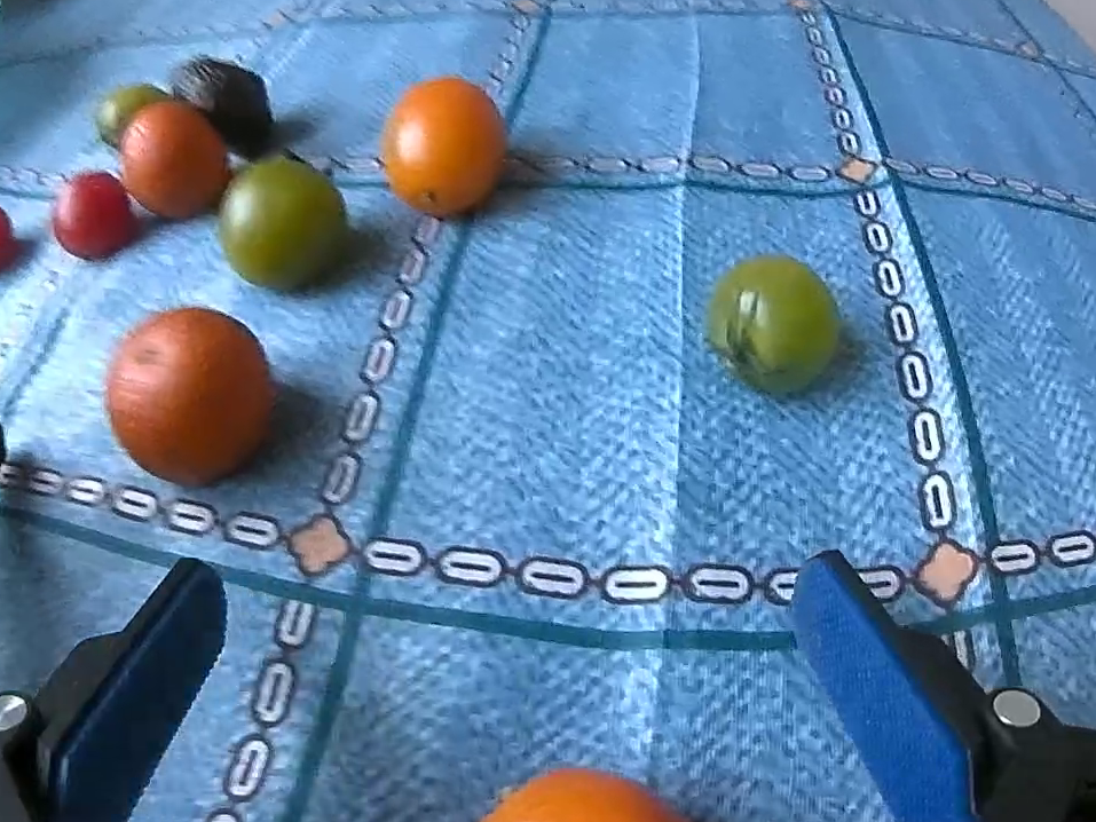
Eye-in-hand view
Which is nearer to bumping into the top border of the picture: the green tomato located at (772,321) or the orange tomato located at (441,140)?
=> the orange tomato
Suppose the green tomato located at (772,321) and the orange tomato located at (441,140) swapped positions. From the camera's view, which side of the green tomato located at (772,321) would the orange tomato located at (441,140) sit on, left or right?
=> right
From the camera's viewpoint, on which side of the orange tomato located at (441,140) is the green tomato located at (772,321) located: right or left?
=> right
